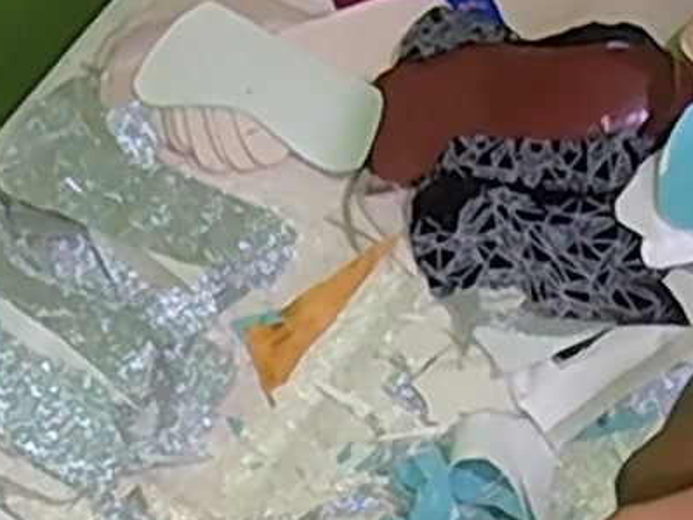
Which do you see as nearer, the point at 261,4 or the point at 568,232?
the point at 568,232

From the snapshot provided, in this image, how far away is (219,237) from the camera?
2.522 ft

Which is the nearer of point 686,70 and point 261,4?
point 686,70

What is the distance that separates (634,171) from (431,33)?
0.507ft

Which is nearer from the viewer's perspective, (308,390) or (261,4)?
(308,390)

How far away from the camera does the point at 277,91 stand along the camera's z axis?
0.778 metres

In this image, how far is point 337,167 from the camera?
2.569 ft

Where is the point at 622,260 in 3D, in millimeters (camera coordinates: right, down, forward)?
(165, 0, 745)

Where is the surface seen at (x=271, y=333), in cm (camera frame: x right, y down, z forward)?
(-4.4, 4.4, 74.1)

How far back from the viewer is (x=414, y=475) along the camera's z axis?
2.314 feet

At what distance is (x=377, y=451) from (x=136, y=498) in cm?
14.0

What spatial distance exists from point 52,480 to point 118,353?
0.269 ft

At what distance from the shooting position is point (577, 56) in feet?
2.580

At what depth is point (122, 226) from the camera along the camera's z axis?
2.518 ft

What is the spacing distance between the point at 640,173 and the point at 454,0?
178mm

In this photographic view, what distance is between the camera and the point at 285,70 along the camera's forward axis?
0.776 metres

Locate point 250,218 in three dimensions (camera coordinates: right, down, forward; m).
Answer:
(-0.059, -0.025, 0.775)

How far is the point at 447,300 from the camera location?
74.9 cm

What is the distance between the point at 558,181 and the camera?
76.0cm

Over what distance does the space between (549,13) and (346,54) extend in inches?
5.39

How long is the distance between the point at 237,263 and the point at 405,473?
166 millimetres
